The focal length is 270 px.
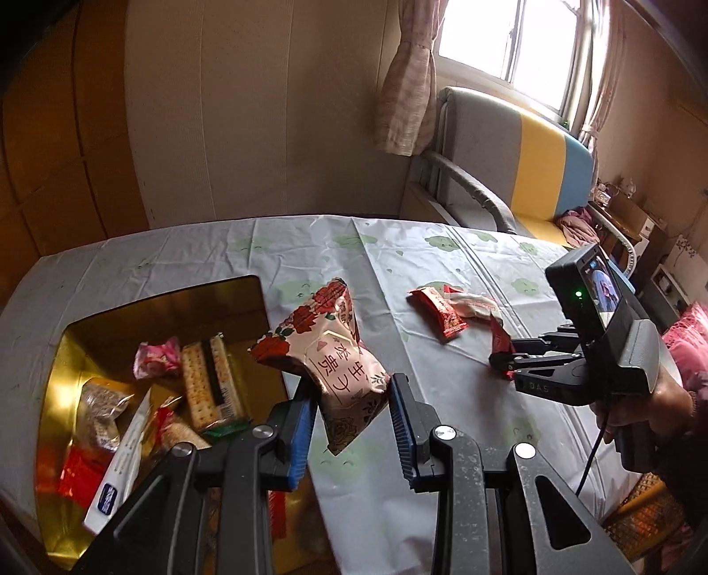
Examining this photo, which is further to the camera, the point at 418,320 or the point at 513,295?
the point at 513,295

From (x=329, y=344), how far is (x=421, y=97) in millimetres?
1127

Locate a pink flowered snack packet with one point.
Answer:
[328,354]

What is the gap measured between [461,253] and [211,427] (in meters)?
0.430

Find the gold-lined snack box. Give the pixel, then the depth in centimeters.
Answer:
[168, 305], 24.5 centimeters

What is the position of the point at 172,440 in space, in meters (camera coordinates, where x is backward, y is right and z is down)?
(-0.141, -0.124, 0.091)

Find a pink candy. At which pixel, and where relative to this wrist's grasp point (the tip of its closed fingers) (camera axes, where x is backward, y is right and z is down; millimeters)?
(157, 358), offset (-81, -188, 14)

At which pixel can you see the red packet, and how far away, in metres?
(498, 341), 0.257 metres

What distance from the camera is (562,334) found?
0.220 meters

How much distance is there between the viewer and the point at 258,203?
1267 millimetres

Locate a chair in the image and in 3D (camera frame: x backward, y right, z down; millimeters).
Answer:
(509, 155), at (-944, 727, -702)

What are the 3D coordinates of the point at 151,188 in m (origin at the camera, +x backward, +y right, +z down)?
(-1.037, -1.051, -0.632)

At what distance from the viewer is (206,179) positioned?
3.625 feet

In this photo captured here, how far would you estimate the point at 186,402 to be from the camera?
20.8 cm

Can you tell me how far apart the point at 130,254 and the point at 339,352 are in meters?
0.471

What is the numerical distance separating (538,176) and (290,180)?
1266 mm

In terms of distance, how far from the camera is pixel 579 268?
127 millimetres

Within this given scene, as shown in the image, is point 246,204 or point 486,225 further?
point 246,204

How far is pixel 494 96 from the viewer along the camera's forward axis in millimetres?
882

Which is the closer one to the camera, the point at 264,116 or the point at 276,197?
the point at 264,116

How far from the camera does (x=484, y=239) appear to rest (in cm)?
47.8

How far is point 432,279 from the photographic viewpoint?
369 millimetres
